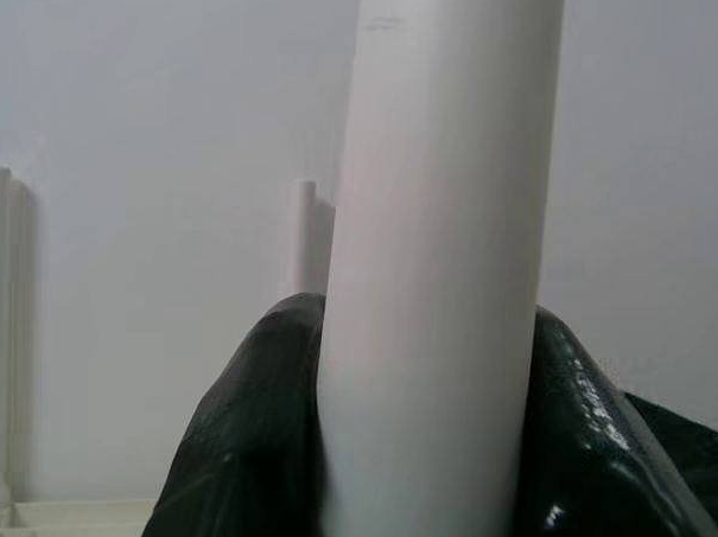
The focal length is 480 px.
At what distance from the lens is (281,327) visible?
67mm

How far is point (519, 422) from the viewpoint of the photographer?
0.206ft

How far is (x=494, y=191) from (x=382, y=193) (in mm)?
14

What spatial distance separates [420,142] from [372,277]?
1.8 cm

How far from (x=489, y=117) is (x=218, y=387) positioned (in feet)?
0.161

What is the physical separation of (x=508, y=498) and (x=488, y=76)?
0.054 meters

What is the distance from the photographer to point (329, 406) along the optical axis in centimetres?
6.3

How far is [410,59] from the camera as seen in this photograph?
60 mm

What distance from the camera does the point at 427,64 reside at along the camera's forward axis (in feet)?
0.197

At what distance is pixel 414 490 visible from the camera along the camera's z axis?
0.195 ft

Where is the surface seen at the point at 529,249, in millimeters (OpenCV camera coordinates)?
(22, -3, 63)

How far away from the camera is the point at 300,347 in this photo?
0.212 ft

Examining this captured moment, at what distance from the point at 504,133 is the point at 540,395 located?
3.4cm

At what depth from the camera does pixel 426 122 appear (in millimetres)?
60

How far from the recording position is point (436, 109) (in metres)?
0.060

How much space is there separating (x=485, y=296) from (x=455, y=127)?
22 millimetres

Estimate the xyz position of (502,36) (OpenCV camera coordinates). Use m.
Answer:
(0.019, -0.030, 0.060)

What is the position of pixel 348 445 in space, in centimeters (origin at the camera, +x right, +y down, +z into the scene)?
(-0.1, 2.2, 6.1)
